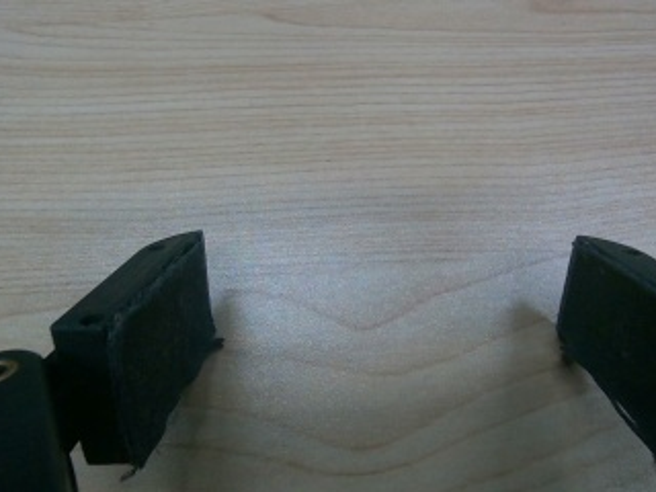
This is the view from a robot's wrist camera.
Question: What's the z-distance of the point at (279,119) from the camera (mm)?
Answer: 140 millimeters

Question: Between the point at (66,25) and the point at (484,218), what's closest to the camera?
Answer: the point at (484,218)

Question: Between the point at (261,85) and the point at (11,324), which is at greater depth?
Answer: the point at (261,85)

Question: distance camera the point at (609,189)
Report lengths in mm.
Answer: 126 millimeters

